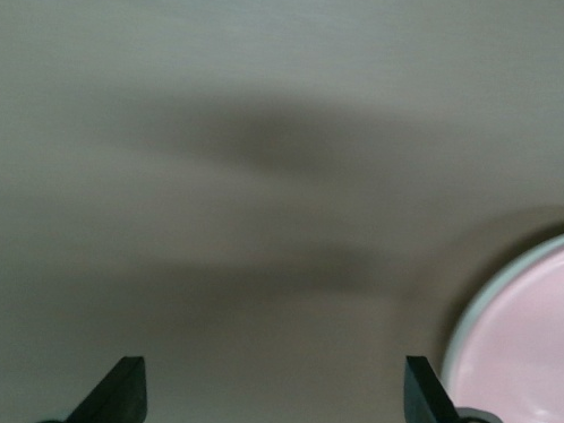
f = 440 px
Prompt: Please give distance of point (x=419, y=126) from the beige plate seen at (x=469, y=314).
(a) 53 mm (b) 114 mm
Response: b

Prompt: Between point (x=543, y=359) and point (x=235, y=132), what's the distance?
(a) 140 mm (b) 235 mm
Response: b

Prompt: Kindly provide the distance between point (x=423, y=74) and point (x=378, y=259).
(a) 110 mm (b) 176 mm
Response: a

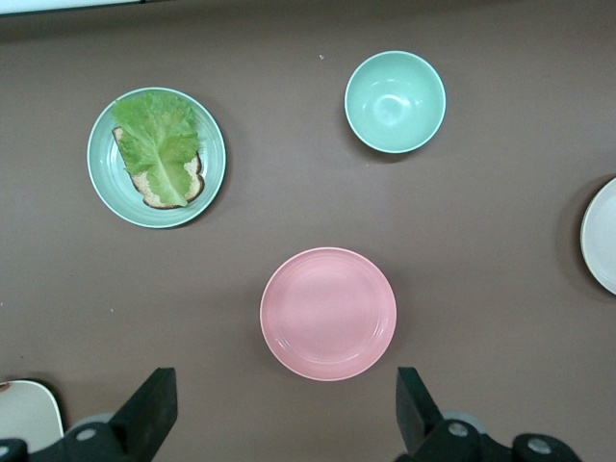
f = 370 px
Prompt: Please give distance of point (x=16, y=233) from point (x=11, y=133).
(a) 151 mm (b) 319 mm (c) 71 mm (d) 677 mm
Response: a

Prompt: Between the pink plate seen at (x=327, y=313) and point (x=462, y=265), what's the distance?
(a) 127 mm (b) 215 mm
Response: b

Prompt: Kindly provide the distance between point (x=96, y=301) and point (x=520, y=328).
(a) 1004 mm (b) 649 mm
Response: b

